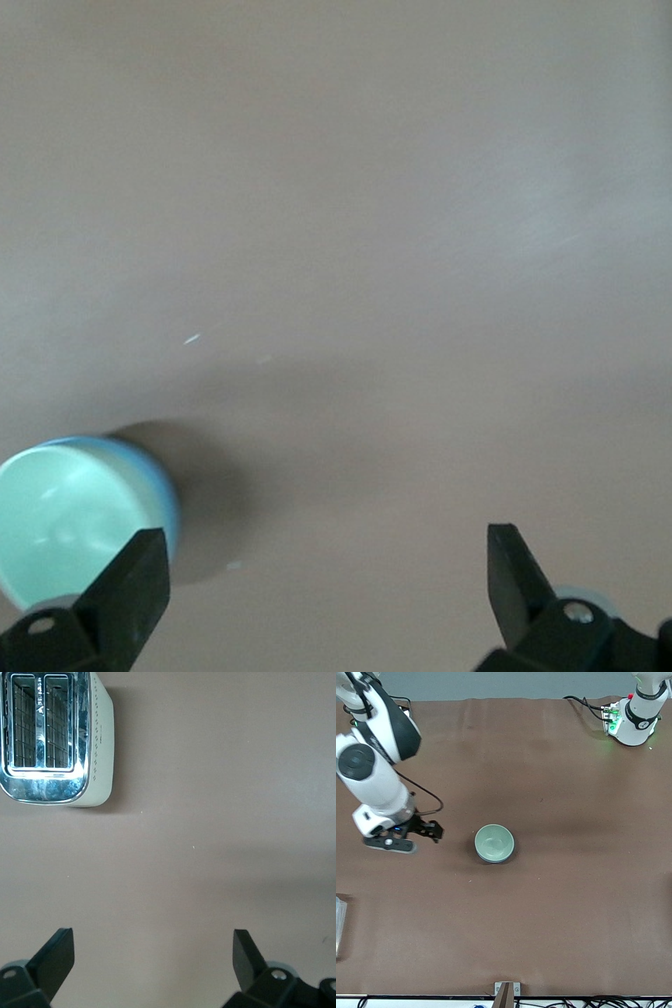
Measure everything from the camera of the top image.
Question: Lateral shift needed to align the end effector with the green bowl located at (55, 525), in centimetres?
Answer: Should be 21.8 centimetres left.

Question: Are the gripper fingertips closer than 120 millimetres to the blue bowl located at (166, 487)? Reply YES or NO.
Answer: NO.

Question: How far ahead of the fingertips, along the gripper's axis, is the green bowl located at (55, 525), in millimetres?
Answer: Still 228 millimetres.

